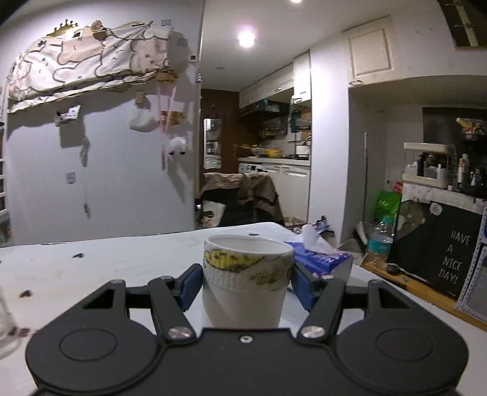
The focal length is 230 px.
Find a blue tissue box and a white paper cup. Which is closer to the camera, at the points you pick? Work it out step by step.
Blue tissue box: pixel (320, 259), depth ≈ 28.5 cm
White paper cup: pixel (247, 280), depth ≈ 10.8 cm
Comparison: 10.8 < 28.5
Answer: white paper cup
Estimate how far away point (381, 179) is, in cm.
167.1
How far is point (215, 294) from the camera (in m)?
0.115
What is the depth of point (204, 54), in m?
1.801
